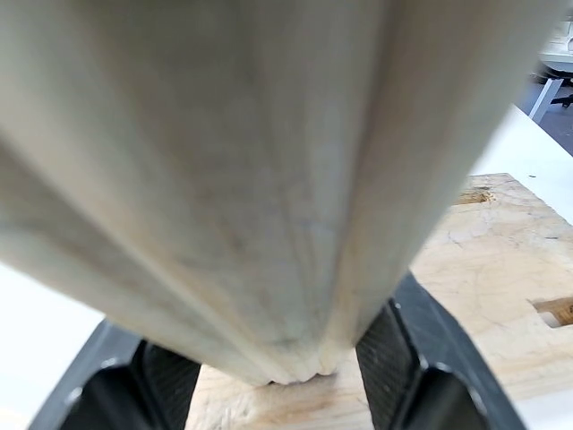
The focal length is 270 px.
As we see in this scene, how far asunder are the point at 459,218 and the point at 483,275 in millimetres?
44

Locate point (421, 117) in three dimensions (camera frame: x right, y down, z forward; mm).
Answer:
(18, -15, 37)

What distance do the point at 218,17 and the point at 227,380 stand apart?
0.331ft

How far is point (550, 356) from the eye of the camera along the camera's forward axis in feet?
0.335

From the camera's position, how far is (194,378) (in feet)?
0.239

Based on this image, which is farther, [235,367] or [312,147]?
[235,367]

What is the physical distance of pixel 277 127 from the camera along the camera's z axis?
0.035 metres

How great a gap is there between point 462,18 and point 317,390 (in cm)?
10.2

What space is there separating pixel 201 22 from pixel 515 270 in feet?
0.528

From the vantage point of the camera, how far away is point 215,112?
0.034 m

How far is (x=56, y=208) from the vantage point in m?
0.038

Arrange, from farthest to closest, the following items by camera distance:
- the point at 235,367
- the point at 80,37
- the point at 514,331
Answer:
the point at 514,331
the point at 235,367
the point at 80,37

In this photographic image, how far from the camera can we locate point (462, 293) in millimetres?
120

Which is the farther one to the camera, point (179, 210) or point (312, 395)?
point (312, 395)

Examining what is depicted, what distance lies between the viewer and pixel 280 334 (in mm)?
62

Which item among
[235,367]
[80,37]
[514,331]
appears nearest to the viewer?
[80,37]

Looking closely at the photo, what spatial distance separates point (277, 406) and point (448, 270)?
9.8 cm

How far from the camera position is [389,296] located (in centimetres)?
6.2

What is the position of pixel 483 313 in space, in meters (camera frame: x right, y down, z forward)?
(0.082, 0.035, 0.113)

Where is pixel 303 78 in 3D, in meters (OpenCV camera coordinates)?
(0.002, -0.018, 0.033)

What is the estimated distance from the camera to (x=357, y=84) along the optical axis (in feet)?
0.111

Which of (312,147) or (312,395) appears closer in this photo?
(312,147)
